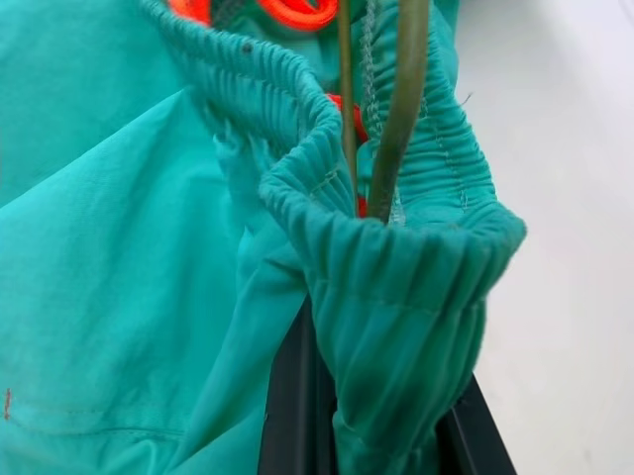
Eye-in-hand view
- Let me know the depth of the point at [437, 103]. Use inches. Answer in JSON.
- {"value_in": 4.0}
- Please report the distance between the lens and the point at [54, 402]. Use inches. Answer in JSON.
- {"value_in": 3.4}
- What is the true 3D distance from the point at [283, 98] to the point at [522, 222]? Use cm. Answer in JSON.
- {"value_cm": 5.6}
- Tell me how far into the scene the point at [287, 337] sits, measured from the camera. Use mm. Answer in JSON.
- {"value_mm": 71}
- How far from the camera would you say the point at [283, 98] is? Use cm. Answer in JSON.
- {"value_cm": 8.8}
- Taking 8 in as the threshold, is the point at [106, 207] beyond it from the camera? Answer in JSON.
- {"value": false}
